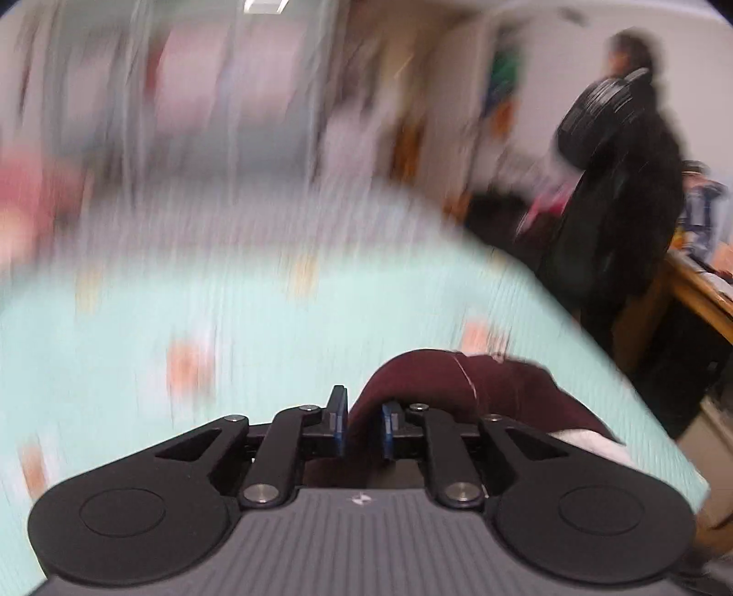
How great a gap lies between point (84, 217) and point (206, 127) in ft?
3.511

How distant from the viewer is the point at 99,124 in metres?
1.466

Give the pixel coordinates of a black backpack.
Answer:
(596, 119)

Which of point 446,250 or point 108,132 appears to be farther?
point 108,132

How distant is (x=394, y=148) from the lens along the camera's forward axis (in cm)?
404.6

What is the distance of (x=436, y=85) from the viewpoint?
8.511 feet

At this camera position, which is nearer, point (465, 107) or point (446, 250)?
point (446, 250)

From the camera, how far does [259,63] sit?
1672mm

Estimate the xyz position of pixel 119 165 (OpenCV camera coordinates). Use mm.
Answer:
(-1596, -963, 1686)

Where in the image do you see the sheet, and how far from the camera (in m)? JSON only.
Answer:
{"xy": [275, 321], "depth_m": 0.666}

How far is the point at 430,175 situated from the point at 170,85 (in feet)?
7.547

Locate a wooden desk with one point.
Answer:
(701, 294)

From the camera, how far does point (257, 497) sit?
0.188 ft

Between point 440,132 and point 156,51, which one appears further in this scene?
point 440,132

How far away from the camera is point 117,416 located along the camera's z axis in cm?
41.0

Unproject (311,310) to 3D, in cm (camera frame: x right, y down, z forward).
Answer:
(-10.4, -0.2, 71.3)

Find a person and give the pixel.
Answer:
[628, 184]

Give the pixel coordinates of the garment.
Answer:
[458, 390]

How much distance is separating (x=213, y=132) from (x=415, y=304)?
1887mm

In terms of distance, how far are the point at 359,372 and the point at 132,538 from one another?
0.536 metres

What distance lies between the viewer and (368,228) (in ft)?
3.786

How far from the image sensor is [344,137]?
2.116 m
